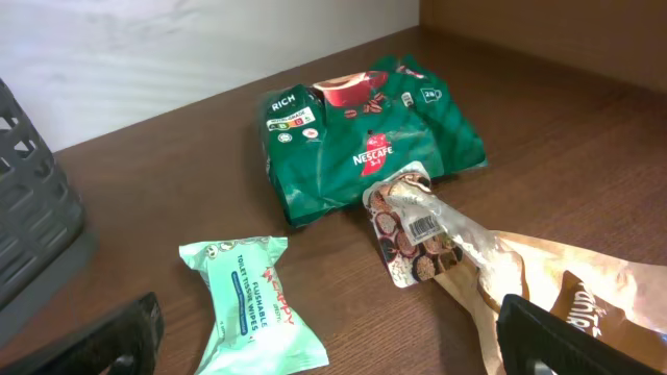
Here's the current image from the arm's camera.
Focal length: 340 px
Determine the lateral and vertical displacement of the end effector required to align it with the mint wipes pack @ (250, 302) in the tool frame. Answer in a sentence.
Shift 5.2 centimetres left and 8.6 centimetres down.
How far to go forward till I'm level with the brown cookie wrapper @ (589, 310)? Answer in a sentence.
It's 8.4 centimetres.
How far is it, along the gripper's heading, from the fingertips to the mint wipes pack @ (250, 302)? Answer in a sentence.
I'd say 9.3 centimetres.
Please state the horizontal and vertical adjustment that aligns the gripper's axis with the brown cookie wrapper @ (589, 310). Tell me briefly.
Roughly 15.8 centimetres right and 8.3 centimetres down.
